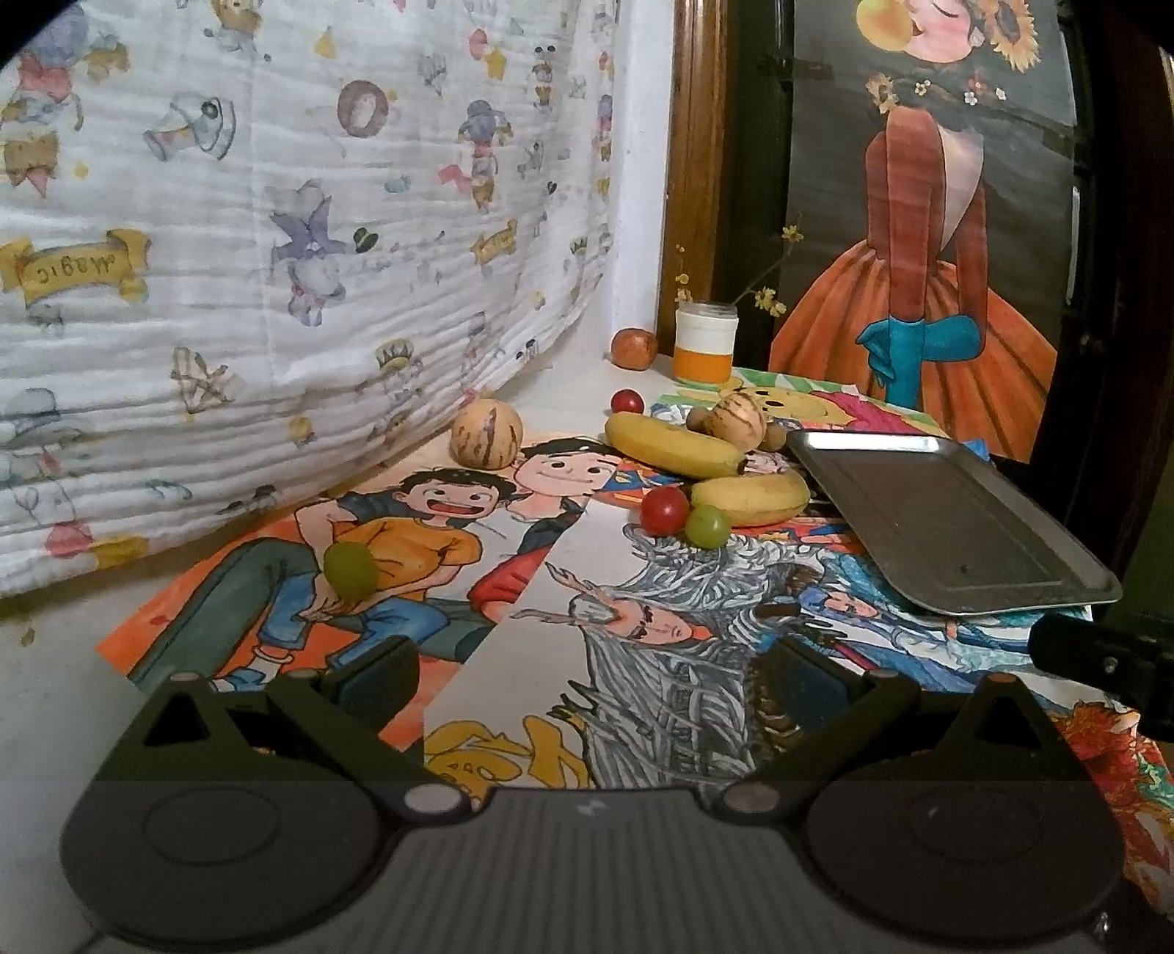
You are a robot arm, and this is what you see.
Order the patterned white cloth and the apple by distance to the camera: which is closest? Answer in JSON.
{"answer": "patterned white cloth"}
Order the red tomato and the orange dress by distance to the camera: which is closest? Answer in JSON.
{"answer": "red tomato"}
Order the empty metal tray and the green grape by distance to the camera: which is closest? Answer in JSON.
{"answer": "green grape"}
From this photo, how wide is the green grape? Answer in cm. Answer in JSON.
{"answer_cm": 2.5}
